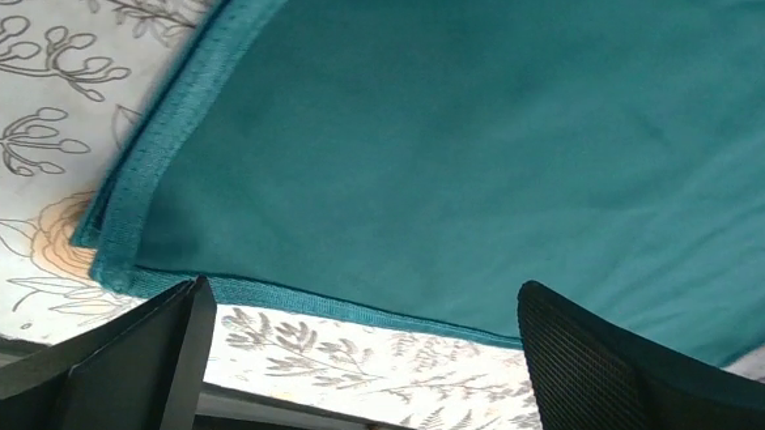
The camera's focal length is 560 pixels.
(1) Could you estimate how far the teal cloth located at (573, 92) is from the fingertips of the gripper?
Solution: Close to 0.08 meters.
